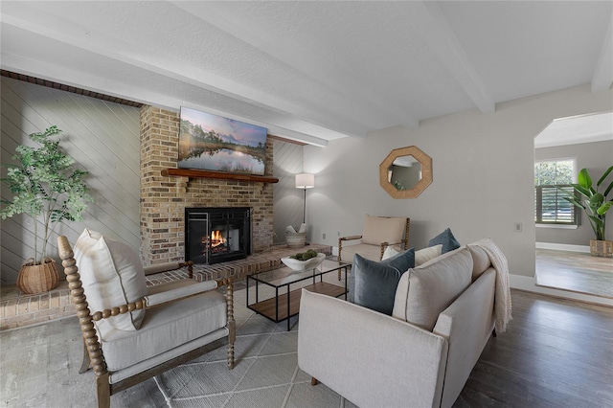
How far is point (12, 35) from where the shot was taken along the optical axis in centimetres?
204

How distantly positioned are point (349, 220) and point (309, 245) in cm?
101

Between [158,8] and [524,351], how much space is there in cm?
374

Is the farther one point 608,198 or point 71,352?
point 608,198

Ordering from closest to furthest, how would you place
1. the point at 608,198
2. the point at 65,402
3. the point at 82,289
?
the point at 82,289 → the point at 65,402 → the point at 608,198

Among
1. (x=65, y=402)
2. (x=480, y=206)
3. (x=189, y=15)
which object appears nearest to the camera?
(x=65, y=402)

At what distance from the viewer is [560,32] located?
207 centimetres

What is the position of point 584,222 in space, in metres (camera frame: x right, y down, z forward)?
(6.02, 0.40, 5.46)

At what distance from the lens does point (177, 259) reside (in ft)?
11.6

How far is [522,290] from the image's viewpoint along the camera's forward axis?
10.9 feet

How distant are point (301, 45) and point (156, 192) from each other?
8.55 feet

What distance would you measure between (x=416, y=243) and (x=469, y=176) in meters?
1.33

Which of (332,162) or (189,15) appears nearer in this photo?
(189,15)

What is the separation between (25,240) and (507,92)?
5969 millimetres

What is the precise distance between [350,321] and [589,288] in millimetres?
3777

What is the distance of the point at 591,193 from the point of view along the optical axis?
4996 mm

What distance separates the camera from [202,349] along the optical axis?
1.62 meters

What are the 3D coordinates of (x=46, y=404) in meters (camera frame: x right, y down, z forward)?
(-1.49, 1.15, 1.44)

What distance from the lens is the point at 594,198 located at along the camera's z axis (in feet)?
16.1

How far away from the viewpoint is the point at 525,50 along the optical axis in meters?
2.31

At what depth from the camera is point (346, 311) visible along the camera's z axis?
135cm

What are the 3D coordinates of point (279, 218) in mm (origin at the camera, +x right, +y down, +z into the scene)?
(-593, 322, 5488)

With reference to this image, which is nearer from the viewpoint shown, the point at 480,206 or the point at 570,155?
the point at 480,206
